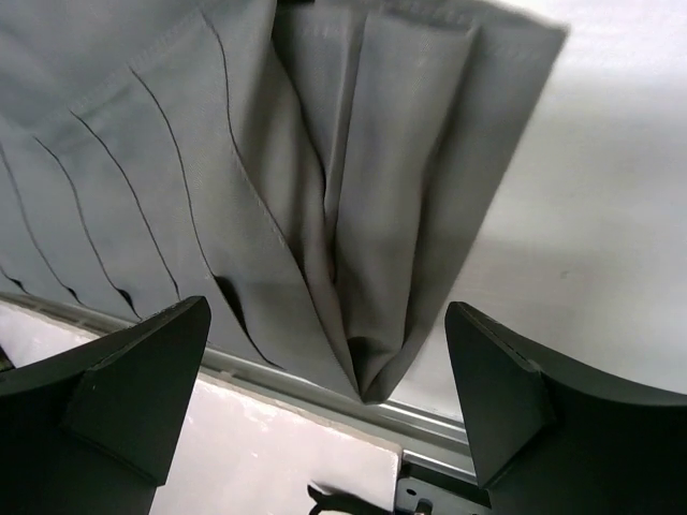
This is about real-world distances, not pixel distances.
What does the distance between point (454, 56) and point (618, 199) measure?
2.88 inches

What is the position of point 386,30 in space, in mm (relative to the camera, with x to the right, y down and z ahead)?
(14, -74, 134)

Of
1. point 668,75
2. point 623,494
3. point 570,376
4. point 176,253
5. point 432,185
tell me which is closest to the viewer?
point 623,494

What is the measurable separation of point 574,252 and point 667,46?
6.9 centimetres

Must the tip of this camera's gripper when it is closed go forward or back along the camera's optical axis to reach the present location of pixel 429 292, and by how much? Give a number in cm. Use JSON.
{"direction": "forward", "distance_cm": 3.6}

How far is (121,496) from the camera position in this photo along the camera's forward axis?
0.093 metres

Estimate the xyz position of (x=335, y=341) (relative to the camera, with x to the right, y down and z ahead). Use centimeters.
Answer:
(-0.3, 3.8, 20.1)

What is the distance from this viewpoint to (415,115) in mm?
140

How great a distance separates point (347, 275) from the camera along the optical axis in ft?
0.612

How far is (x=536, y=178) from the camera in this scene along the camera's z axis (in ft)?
0.483

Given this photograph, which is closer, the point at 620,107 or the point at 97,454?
the point at 97,454

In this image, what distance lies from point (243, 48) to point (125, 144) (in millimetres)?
95

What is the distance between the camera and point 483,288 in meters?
0.177

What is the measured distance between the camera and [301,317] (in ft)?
0.663

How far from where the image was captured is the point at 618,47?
0.120m

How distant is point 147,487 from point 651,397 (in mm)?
111

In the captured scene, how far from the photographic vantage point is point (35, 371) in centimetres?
8.1

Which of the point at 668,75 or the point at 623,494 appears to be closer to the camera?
the point at 623,494

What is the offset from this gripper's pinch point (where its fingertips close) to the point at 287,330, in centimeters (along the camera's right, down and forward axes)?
(-2.1, 1.8, 6.2)

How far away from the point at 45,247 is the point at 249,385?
0.173 metres

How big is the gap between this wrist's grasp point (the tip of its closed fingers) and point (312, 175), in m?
0.058

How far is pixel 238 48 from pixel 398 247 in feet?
0.314

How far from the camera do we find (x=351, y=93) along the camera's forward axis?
0.490ft

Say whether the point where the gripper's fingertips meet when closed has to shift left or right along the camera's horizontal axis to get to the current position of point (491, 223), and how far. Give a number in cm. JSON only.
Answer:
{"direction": "right", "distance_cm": 6.4}

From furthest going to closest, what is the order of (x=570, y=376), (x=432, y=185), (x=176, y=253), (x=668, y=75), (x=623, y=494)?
(x=176, y=253), (x=432, y=185), (x=668, y=75), (x=570, y=376), (x=623, y=494)

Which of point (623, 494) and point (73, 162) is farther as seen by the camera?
point (73, 162)

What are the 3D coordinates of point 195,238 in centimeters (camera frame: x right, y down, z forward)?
(-7.2, -1.1, 20.8)
